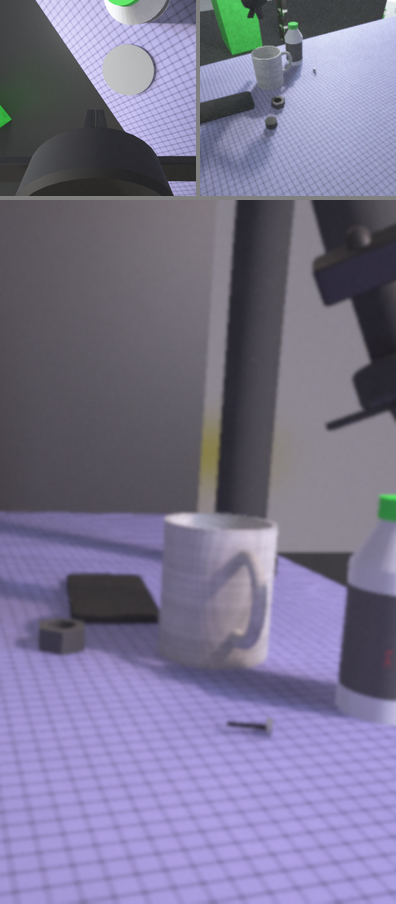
Of the coaster near [128, 69] and the spot at pixel [15, 9], which lies nearer to the camera?

Between the spot at pixel [15, 9] and the coaster near [128, 69], the nearer to the camera turns out to be the coaster near [128, 69].

How far away from the viewer does the spot at pixel [36, 109] sit?

From where the picture was taken, the spot at pixel [36, 109] is about 1.67 m away.

What is the distance between the spot at pixel [82, 117] and the coaster near [128, 69], measured point to point?

The coaster near [128, 69] lies at a distance from the spot at pixel [82, 117] of about 1.24 m.

which of the spot at pixel [82, 117] and the spot at pixel [78, 62] does the camera see from farther away

Comparing the spot at pixel [78, 62] and the spot at pixel [82, 117], the more distant object is the spot at pixel [82, 117].

farther from camera: the spot at pixel [72, 94] or the spot at pixel [43, 115]?

Of the spot at pixel [72, 94] and the spot at pixel [43, 115], the one with the larger depth is the spot at pixel [43, 115].

Estimate the camera's range to the spot at pixel [28, 70].

The camera is separated from the spot at pixel [28, 70] by 1.47 m.

Please compute the straight-line distance between the spot at pixel [72, 94] and the spot at pixel [15, 9].

distance from the spot at pixel [72, 94] to the spot at pixel [15, 9] is roughly 0.81 m

